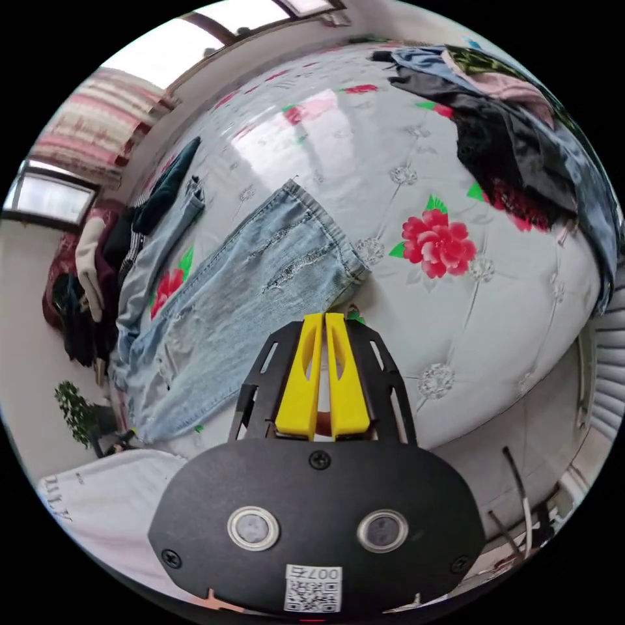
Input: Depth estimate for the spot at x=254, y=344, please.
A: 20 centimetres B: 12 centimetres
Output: A
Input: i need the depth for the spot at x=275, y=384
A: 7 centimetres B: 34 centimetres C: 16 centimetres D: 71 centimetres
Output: A
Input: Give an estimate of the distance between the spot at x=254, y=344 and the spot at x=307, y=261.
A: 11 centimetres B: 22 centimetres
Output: A
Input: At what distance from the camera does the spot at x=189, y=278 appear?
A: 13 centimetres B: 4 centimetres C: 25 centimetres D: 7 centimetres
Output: C
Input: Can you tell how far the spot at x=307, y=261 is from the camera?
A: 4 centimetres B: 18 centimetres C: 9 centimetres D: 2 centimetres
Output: B
